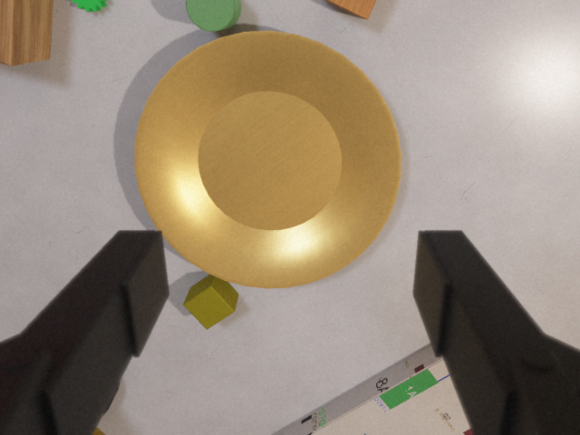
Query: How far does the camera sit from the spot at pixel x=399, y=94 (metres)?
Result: 0.36 metres
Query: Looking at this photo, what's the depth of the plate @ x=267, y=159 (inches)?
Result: 15 inches
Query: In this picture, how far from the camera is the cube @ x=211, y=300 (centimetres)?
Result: 39 centimetres
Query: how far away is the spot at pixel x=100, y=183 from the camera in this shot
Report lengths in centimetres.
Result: 39 centimetres
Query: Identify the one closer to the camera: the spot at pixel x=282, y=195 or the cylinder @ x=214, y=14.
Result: the cylinder @ x=214, y=14
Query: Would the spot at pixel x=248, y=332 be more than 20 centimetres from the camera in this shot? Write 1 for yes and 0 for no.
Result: 1
